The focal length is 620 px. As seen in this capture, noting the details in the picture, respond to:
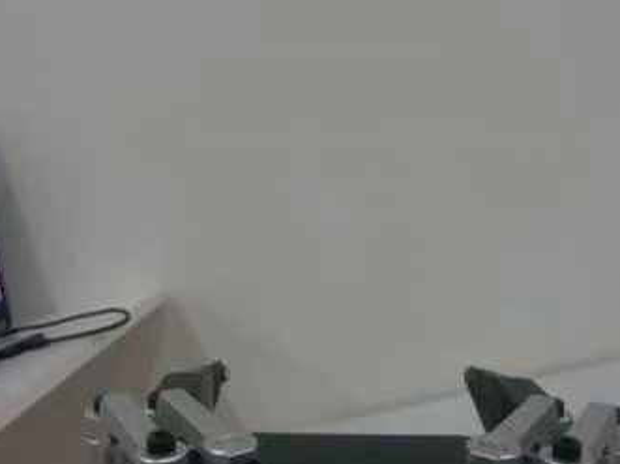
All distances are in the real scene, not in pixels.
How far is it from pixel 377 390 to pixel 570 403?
208mm

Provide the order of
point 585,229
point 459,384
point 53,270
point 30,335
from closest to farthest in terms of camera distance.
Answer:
point 30,335, point 585,229, point 459,384, point 53,270

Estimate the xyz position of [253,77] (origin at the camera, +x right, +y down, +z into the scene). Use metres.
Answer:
(-0.061, -0.169, 0.676)

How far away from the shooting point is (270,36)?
66.6 centimetres

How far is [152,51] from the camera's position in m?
0.689

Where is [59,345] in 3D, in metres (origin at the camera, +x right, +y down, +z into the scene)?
(-0.231, 0.104, 0.573)

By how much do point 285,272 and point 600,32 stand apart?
1.366 feet

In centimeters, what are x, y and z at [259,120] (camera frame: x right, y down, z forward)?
(-5.6, -12.3, 68.2)

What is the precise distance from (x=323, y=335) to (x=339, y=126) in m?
0.237

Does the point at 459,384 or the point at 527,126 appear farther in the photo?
the point at 459,384

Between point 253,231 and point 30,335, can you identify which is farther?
point 253,231

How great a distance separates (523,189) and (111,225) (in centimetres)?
46.8

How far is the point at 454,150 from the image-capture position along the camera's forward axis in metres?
0.655

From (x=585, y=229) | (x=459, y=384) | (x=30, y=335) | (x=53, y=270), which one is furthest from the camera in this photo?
(x=53, y=270)

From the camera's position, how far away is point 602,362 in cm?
66.0

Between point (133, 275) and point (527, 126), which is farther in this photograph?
point (133, 275)

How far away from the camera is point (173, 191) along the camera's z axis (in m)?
0.710

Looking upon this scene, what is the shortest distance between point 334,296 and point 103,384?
30.8 centimetres

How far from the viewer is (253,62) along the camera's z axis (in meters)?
0.673

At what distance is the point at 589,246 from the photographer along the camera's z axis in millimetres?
648

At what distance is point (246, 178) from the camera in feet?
2.277

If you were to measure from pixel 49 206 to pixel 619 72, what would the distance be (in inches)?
25.56

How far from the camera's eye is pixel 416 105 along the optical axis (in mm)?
654
